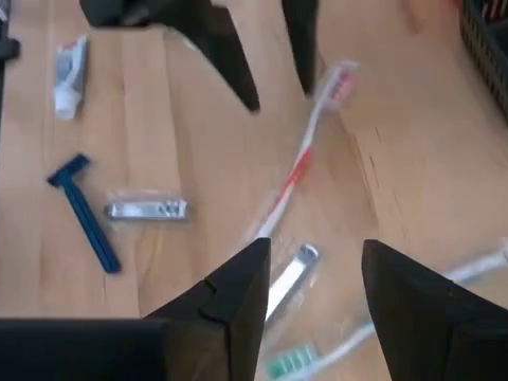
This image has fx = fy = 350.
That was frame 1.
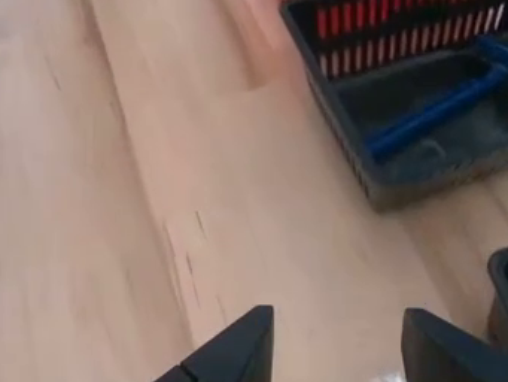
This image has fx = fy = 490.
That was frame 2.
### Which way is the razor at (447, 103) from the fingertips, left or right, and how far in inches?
Right 2.6 in

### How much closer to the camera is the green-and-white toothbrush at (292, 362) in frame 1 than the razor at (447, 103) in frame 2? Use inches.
1.7 in

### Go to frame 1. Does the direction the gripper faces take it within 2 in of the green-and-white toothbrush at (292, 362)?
No

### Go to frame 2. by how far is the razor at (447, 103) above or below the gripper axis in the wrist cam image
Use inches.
Up 1.4 in

